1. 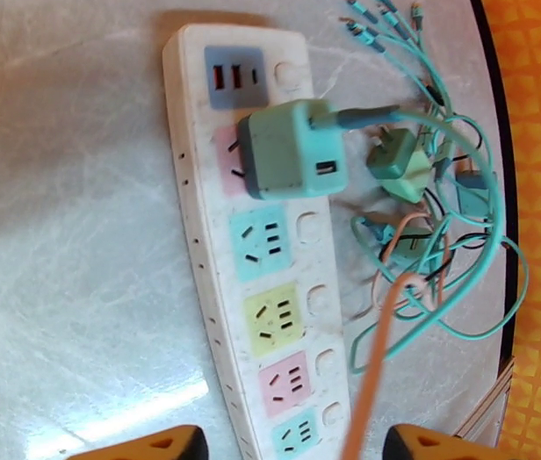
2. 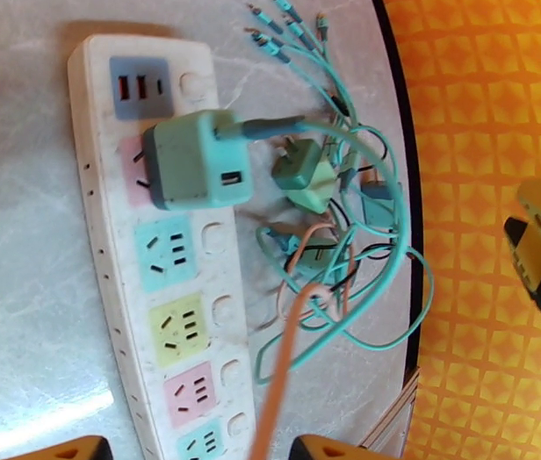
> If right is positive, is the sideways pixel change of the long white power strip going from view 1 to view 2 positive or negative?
negative
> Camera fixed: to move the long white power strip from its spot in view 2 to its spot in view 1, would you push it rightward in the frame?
yes
